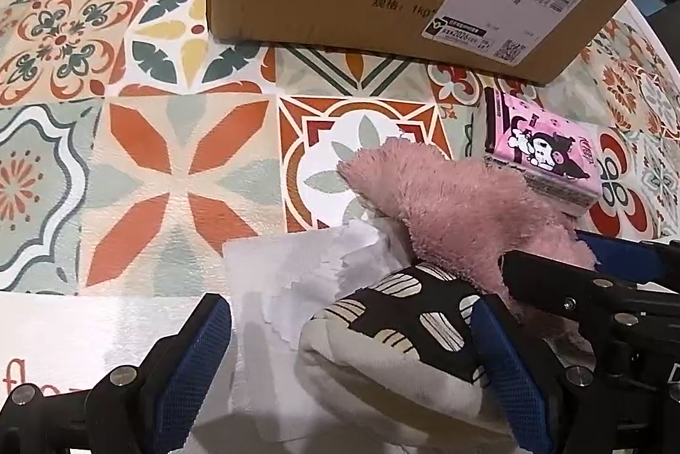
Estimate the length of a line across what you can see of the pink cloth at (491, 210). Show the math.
Real size ~ 4.3 cm
Edge pixels: (452, 276), (516, 171)
Size in pixels = sqrt((516 - 452)**2 + (276 - 171)**2) = 123 px
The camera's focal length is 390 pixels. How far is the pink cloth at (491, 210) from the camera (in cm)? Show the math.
Depth = focal length * real size / size in pixels = 390 * 4.3 / 123 = 13.6 cm
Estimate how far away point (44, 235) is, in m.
0.126
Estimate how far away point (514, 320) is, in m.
0.093
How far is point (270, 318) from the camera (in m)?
0.139
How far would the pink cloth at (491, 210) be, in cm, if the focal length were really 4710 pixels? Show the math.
Depth = focal length * real size / size in pixels = 4710 * 4.3 / 123 = 164.7 cm
